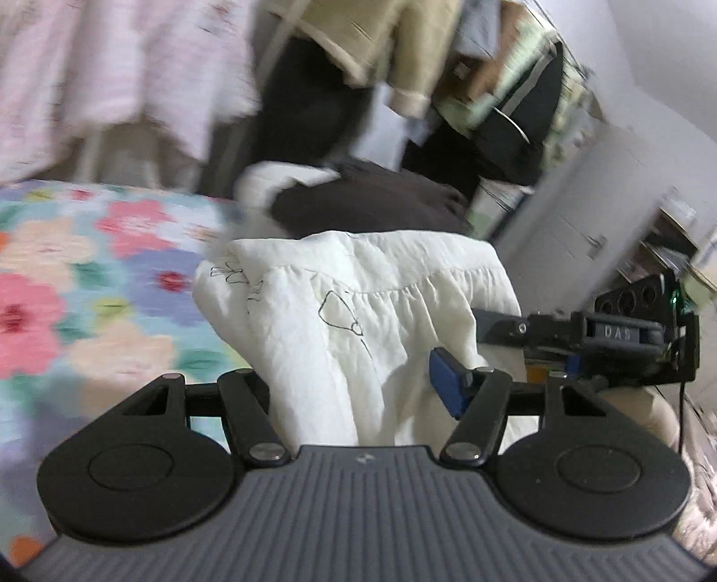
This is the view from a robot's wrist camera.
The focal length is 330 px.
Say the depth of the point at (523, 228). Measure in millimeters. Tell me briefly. Around 2884 millimeters.
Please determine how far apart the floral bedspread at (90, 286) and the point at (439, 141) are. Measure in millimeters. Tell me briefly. About 1245 millimeters.
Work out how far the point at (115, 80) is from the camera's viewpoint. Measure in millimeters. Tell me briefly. I'd estimate 386 millimeters.
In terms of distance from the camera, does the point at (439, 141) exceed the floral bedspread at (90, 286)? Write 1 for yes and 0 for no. 1
